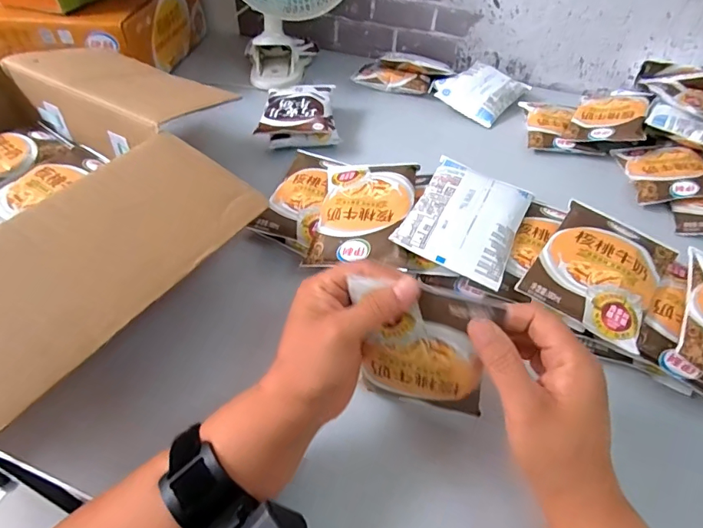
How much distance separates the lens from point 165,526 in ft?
0.849

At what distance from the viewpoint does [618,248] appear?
39.4 cm

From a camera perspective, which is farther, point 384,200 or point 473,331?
point 384,200

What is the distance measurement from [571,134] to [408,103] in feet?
0.793

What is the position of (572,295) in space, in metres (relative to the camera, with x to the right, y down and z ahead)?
(0.178, 0.025, 0.372)

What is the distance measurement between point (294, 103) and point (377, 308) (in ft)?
1.438

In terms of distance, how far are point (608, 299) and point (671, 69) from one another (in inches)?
19.23

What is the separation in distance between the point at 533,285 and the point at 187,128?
507 mm

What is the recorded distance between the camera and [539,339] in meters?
0.277

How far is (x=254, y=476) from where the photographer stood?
27.4cm

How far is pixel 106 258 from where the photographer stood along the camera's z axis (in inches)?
13.36

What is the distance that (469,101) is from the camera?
70.2cm

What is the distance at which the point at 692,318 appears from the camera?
0.362m

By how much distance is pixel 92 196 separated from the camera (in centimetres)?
36.7

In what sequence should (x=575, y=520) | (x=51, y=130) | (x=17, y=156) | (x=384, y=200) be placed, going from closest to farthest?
(x=575, y=520) < (x=384, y=200) < (x=17, y=156) < (x=51, y=130)

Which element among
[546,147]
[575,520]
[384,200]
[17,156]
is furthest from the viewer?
[546,147]

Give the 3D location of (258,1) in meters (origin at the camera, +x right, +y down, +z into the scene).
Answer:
(-0.140, -0.394, 0.692)

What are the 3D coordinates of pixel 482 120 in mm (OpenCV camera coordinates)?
(196, -214, 688)

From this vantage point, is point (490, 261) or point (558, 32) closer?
point (490, 261)

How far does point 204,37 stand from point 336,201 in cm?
61.7

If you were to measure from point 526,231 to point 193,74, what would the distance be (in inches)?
24.91

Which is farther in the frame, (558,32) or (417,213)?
(558,32)

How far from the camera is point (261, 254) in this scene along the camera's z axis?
0.507m
